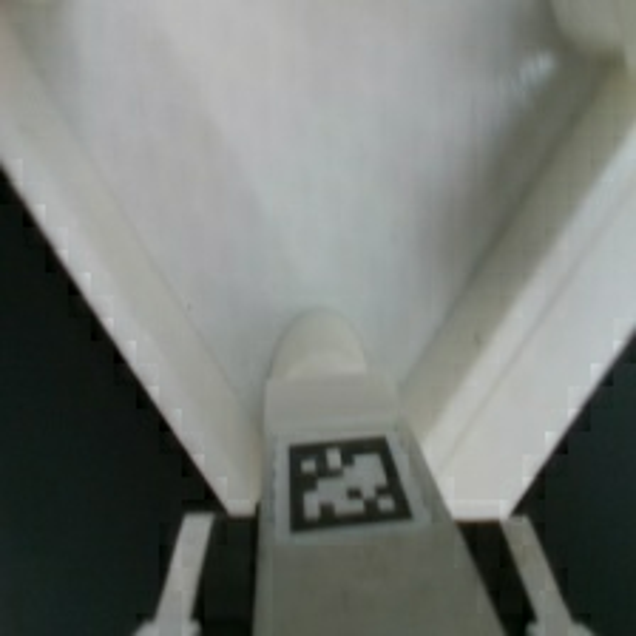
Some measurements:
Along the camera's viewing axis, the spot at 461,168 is 6 in out.
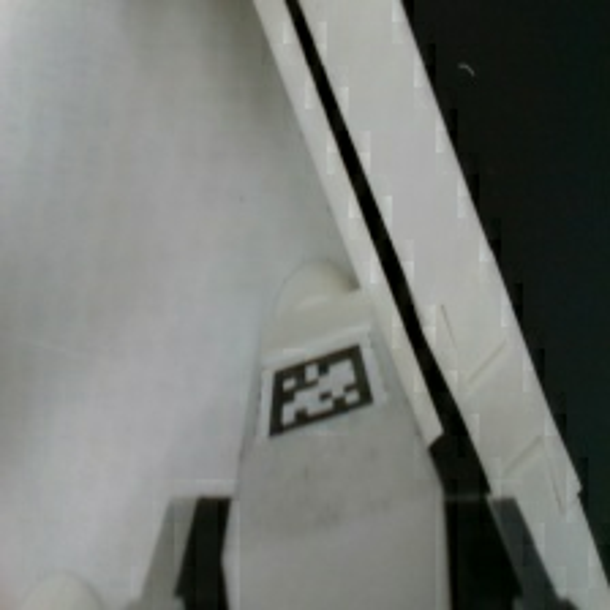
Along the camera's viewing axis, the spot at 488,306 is 5 in out.
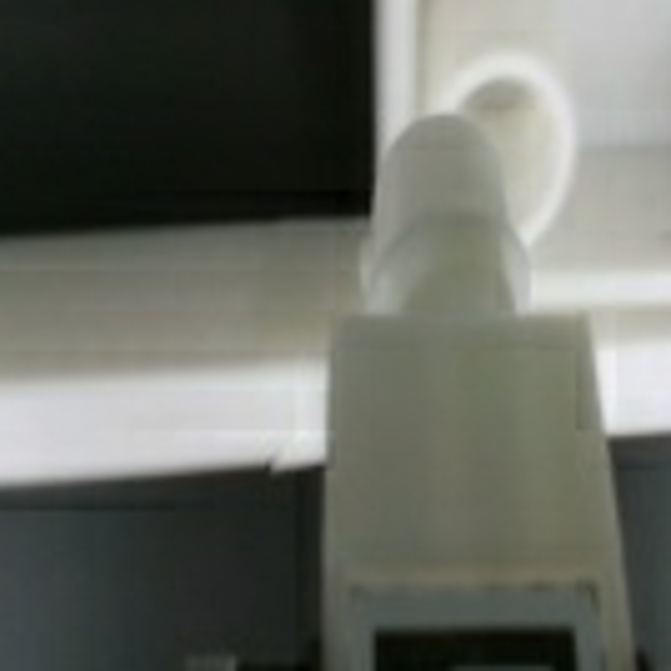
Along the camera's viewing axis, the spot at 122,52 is 8 in out.
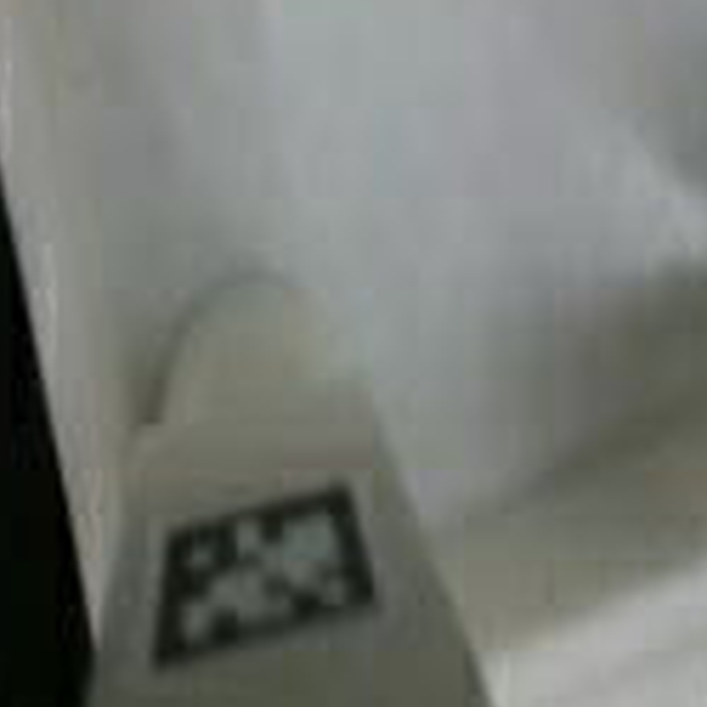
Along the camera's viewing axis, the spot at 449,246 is 6 in out.
